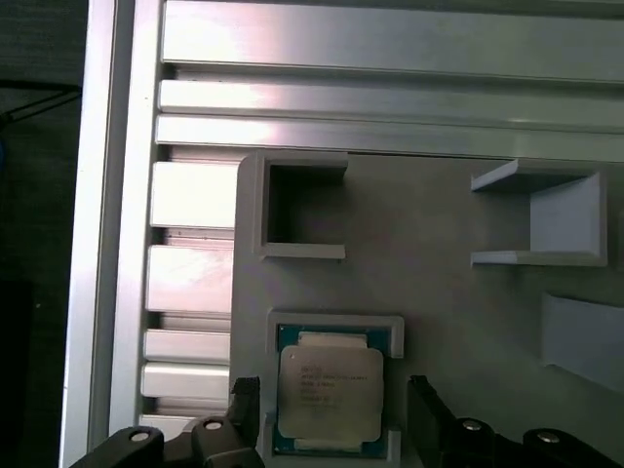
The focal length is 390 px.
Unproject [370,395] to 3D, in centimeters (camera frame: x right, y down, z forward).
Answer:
(2.5, 6.5, 15.8)

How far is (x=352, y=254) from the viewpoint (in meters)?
0.176

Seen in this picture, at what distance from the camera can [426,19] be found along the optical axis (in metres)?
0.187

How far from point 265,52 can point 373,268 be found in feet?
0.380

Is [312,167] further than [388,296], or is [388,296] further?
[388,296]

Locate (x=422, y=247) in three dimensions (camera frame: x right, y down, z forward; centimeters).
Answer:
(5.1, 0.4, 17.6)

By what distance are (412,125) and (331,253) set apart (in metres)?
0.088

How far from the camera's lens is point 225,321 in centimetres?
18.4

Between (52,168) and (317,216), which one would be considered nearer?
(317,216)

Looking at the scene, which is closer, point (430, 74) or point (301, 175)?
point (301, 175)

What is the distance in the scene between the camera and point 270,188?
0.144m

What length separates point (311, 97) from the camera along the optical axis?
0.612ft

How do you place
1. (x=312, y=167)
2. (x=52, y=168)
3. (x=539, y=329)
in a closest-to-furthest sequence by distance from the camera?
(x=312, y=167), (x=539, y=329), (x=52, y=168)

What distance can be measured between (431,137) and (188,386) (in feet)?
0.541

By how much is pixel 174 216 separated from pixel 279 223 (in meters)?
0.054

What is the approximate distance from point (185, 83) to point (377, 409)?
0.173 meters

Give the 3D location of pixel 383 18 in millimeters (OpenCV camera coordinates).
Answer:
(36, -107, 187)

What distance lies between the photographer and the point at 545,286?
17.5 centimetres

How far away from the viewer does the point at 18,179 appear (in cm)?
105.0

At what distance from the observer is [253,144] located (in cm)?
18.5

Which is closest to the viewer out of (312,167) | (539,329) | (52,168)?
(312,167)

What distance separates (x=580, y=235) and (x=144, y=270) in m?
0.185

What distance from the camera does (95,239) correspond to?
183mm
